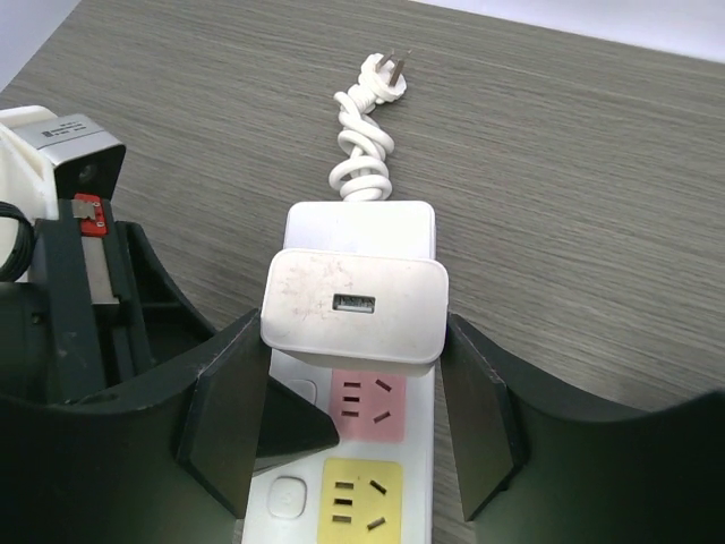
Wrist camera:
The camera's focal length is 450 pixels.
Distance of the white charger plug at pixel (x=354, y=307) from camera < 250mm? yes
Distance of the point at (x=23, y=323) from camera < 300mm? yes
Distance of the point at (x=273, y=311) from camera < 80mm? no
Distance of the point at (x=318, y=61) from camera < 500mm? yes
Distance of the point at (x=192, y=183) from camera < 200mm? no
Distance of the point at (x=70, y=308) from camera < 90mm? no
